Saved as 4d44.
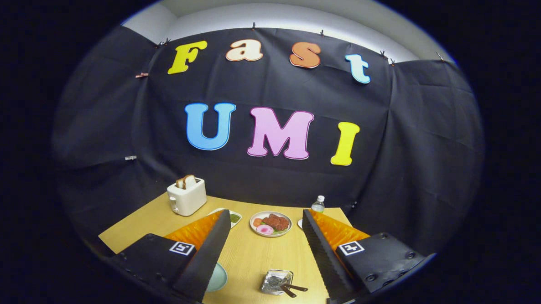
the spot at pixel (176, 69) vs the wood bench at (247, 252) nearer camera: the wood bench at (247, 252)
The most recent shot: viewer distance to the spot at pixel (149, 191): 922 millimeters
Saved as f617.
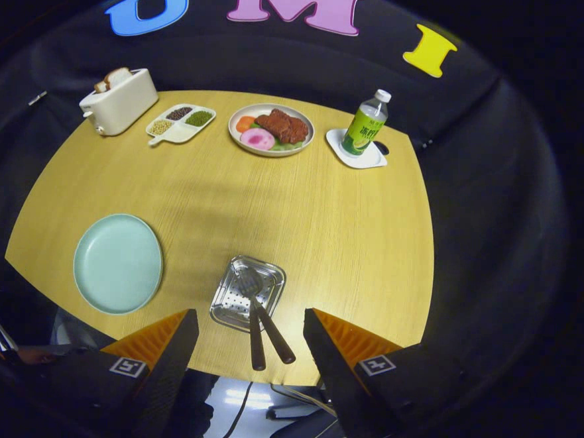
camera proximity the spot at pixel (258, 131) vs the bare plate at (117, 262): the bare plate at (117, 262)
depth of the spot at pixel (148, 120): 474 millimeters
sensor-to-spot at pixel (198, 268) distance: 322 millimeters
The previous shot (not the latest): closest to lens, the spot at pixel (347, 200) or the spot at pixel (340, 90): the spot at pixel (340, 90)
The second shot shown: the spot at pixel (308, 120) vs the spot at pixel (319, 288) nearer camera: the spot at pixel (319, 288)
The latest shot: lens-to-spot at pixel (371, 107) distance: 346 millimeters
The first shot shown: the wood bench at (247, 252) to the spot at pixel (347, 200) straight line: 796 millimeters
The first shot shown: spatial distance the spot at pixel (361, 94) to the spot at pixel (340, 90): 161 millimeters
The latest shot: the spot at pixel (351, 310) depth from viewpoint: 330 millimeters
